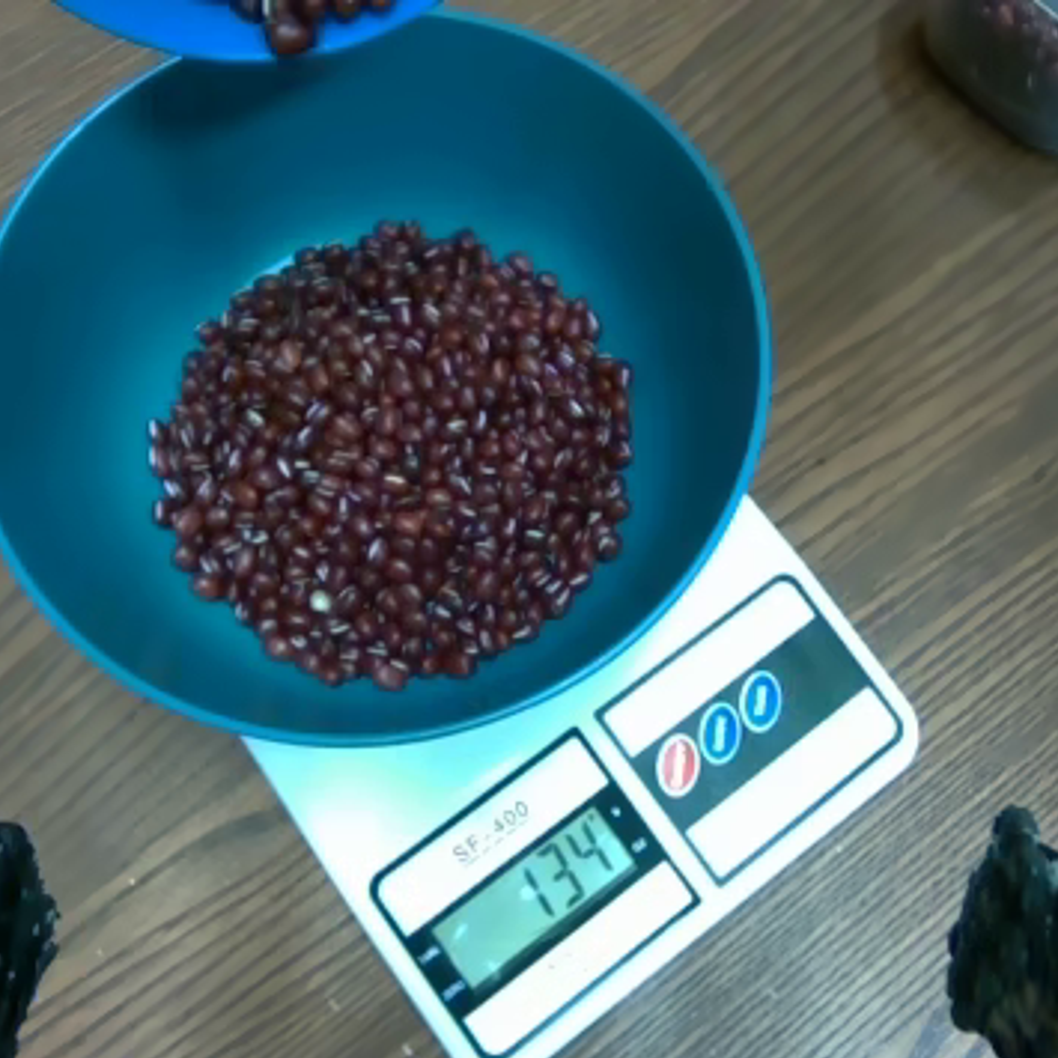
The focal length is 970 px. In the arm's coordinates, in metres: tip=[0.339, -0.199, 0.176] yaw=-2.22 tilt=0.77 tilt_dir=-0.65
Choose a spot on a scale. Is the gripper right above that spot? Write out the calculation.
Scale: at (537, 844)
Where the gripper would land: (510, 865)
Offset right in the image: about 0.007 m
Offset up in the image: about 0.005 m
Image right, in the arm's axes = (cos(yaw), sin(yaw)) = (cos(-2.22), sin(-2.22)) = (-0.605, -0.797)
Image up, in the arm's axes = (-sin(yaw), cos(yaw)) = (0.797, -0.605)
Move = offset right * image right + offset up * image up = 0.007 * (-0.605, -0.797) + 0.005 * (0.797, -0.605) = (0.000, -0.009) m
New position = tip + move = (0.339, -0.199) + (0.000, -0.009) = (0.339, -0.208) m
Distance to move = sqrt(0.000^2 + (-0.009)^2) = 0.009 m
Lined up (within 0.02 m)? 0.009 < 0.02, so yes
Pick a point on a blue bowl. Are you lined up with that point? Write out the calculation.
Blue bowl: at (233, 165)
Where the gripper would land: (510, 865)
Offset right in the image: about -0.072 m
Offset up in the image: about 0.169 m
Image right, in the arm's axes = (cos(yaw), sin(yaw)) = (cos(-2.22), sin(-2.22)) = (-0.605, -0.797)
Image up, in the arm's axes = (-sin(yaw), cos(yaw)) = (0.797, -0.605)
Move = offset right * image right + offset up * image up = -0.072 * (-0.605, -0.797) + 0.169 * (0.797, -0.605) = (0.178, -0.045) m
New position = tip + move = (0.339, -0.199) + (0.178, -0.045) = (0.517, -0.244) m
Distance to move = sqrt(0.178^2 + (-0.045)^2) = 0.184 m
Lined up (within 0.02 m)? 0.184 >= 0.02, so no
